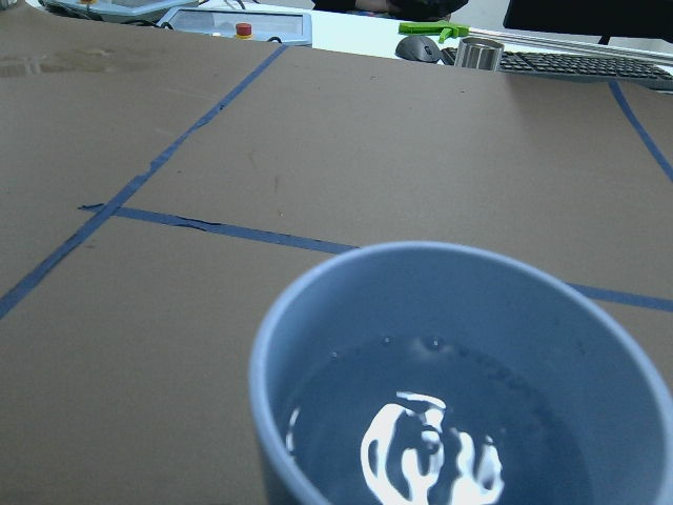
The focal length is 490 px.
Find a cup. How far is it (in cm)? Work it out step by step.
Pixel: (480, 53)
Edges: (458, 50), (500, 55)
Span in the image = sqrt((500 - 458)**2 + (55 - 50)**2) = 42 px
True span ~ 5.5 cm
Distance from the camera = focal length * true span / span in the image = 490 * 5.5 / 42 = 64.2 cm
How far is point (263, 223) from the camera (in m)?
0.310
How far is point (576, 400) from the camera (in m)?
0.124
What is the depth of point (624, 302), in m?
0.275
